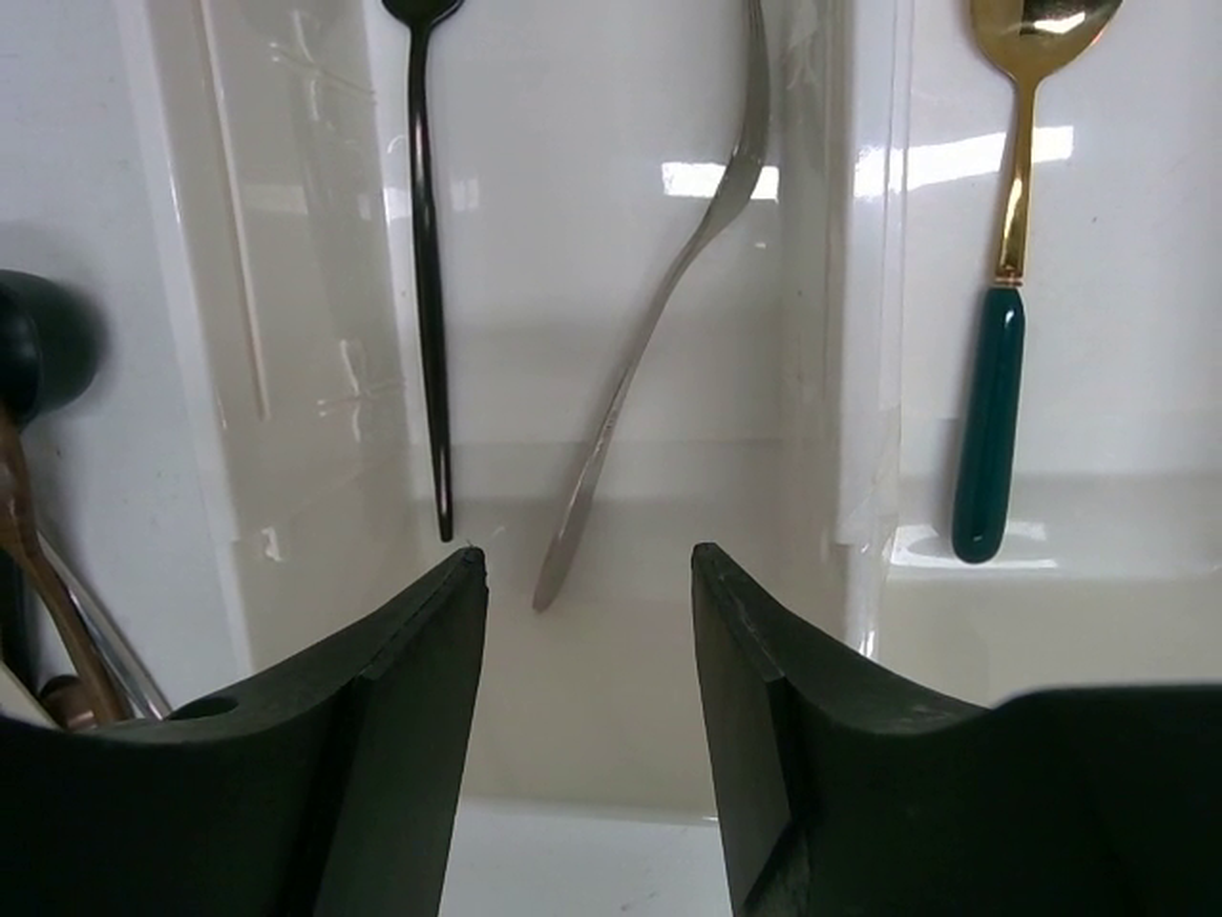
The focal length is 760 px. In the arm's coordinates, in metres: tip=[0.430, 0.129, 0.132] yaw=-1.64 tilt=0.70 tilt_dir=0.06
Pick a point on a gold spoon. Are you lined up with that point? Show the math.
Gold spoon: pixel (1028, 39)
Where the gripper would land if it went straight down: (631, 471)
Gap right in the picture: about 0.103 m
Gap up in the picture: about 0.116 m
Picture right, in the arm's axes = (cos(yaw), sin(yaw)) = (cos(-1.64), sin(-1.64)) = (-0.069, -0.998)
Picture up, in the arm's axes = (-sin(yaw), cos(yaw)) = (0.998, -0.069)
Move = gap right * picture right + gap up * picture up = 0.103 * (-0.069, -0.998) + 0.116 * (0.998, -0.069) = (0.109, -0.111) m
New position = tip + move = (0.430, 0.129) + (0.109, -0.111) = (0.539, 0.018) m
Distance to move = sqrt(0.109^2 + (-0.111)^2) = 0.156 m
Lined up (within 0.02 m)? 0.156 >= 0.02, so no
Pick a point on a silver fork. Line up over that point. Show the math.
Silver fork: pixel (739, 180)
Where the gripper would land if it went straight down: (631, 471)
Gap right in the picture: about 0.032 m
Gap up in the picture: about 0.087 m
Picture right, in the arm's axes = (cos(yaw), sin(yaw)) = (cos(-1.64), sin(-1.64)) = (-0.069, -0.998)
Picture up, in the arm's axes = (-sin(yaw), cos(yaw)) = (0.998, -0.069)
Move = gap right * picture right + gap up * picture up = 0.032 * (-0.069, -0.998) + 0.087 * (0.998, -0.069) = (0.085, -0.038) m
New position = tip + move = (0.430, 0.129) + (0.085, -0.038) = (0.515, 0.091) m
Distance to move = sqrt(0.085^2 + (-0.038)^2) = 0.093 m
Lined up already (within 0.02 m)? 0.093 >= 0.02, so no
